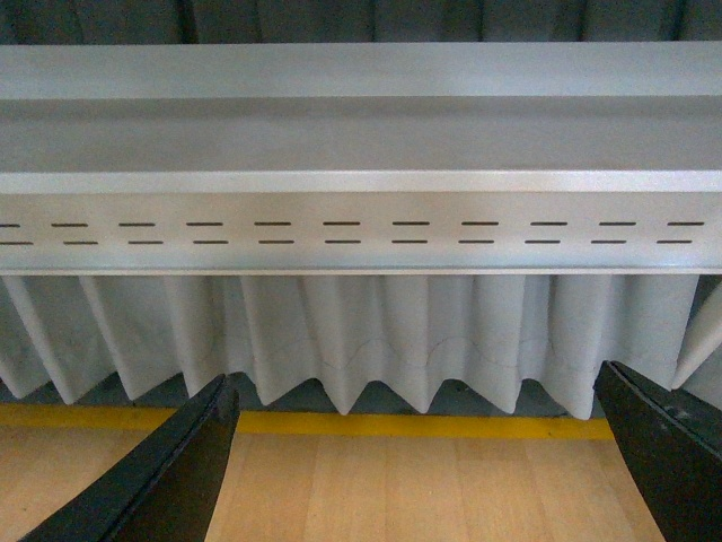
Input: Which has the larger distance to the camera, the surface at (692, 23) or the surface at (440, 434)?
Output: the surface at (440, 434)
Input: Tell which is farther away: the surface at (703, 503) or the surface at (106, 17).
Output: the surface at (106, 17)
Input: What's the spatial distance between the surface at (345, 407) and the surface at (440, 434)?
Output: 6.8 inches
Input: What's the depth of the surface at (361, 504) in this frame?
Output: 26.7 inches
